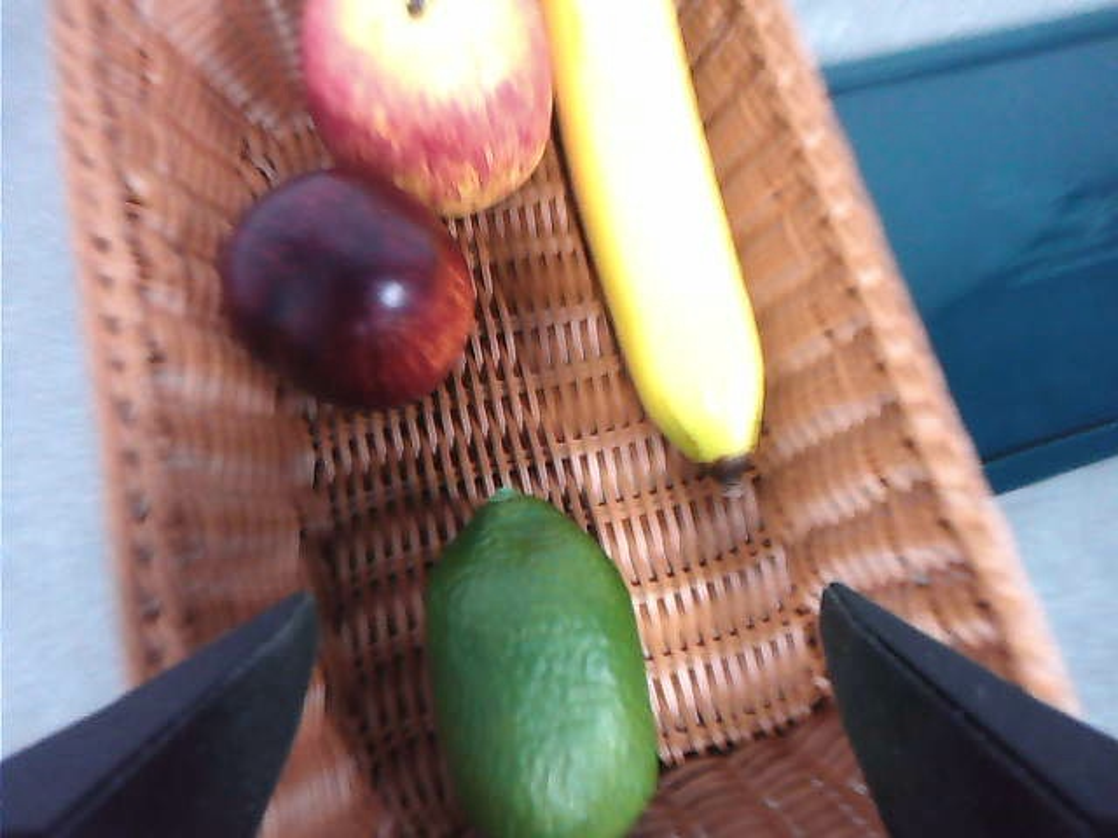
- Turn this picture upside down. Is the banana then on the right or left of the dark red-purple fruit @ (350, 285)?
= left
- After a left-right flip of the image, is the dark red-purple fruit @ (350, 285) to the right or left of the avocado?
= right
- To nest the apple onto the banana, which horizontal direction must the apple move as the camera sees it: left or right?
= right
